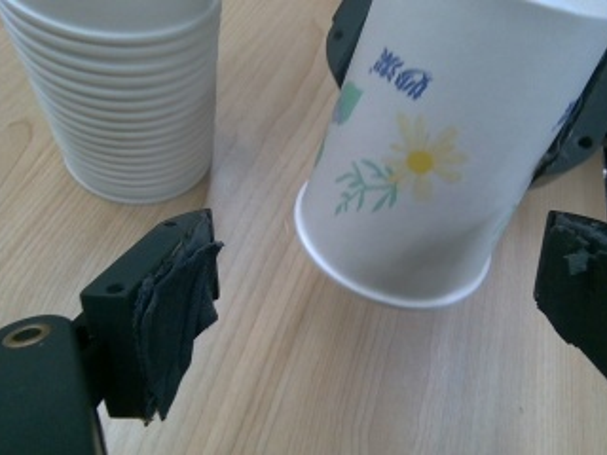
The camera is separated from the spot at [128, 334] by 0.069m.
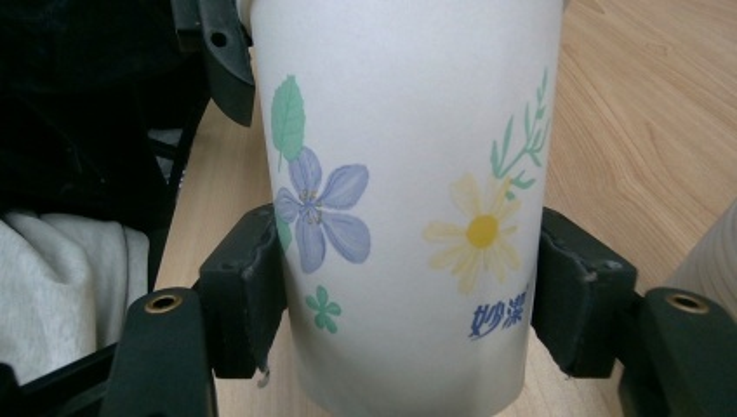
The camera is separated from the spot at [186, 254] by 0.266m.
